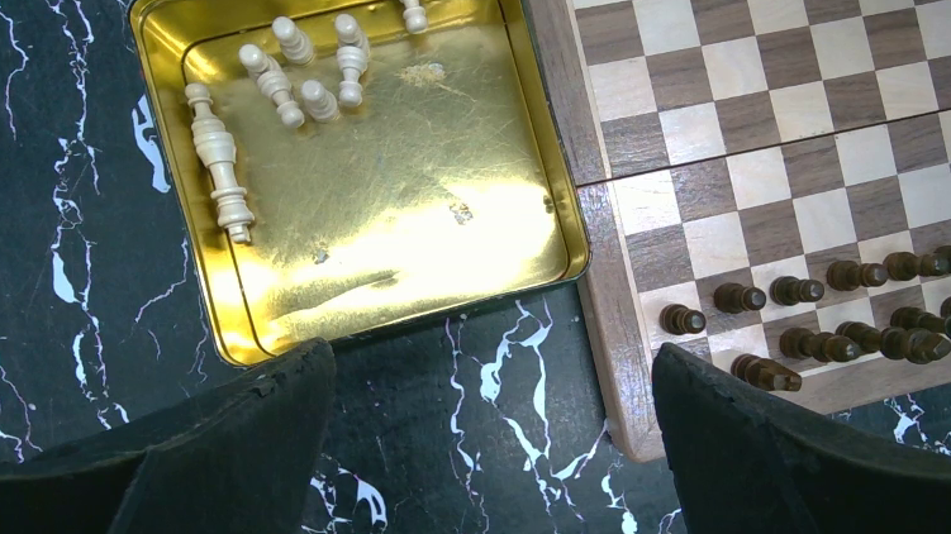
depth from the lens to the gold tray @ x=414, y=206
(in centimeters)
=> The gold tray sits about 28.8 cm away.
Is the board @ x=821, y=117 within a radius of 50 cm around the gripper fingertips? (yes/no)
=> Yes.
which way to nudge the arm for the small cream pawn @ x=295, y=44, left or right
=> Left, I think.
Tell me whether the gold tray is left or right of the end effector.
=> Left, that's it.
